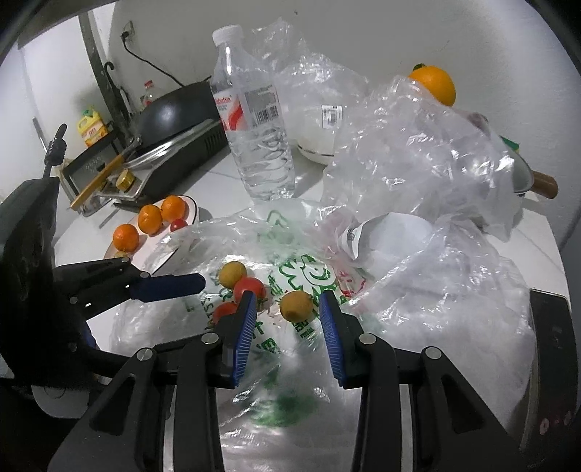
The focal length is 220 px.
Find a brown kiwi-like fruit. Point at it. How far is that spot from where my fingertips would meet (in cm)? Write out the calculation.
Where the fingertips would meet: pixel (289, 298), depth ≈ 12.9 cm
Brown kiwi-like fruit: pixel (295, 304), depth ≈ 16.0 cm
Ahead = object depth - fingertip depth = 16.0 - 12.9 = 3.1 cm
Right of the fingertips ≈ 0.5 cm
Down from the fingertips ≈ 1.3 cm
Straight-line distance = √(ahead² + right² + down²) = √(3.1² + 0.5² + 1.3²) = 3.4 cm
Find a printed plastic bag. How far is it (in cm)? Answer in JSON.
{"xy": [406, 154], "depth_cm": 12.4}
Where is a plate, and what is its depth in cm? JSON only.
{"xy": [148, 243], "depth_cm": 28.9}
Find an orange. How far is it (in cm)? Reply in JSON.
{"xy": [150, 222], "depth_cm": 27.9}
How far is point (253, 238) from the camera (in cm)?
22.4
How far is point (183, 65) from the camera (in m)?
0.537
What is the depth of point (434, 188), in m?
0.117
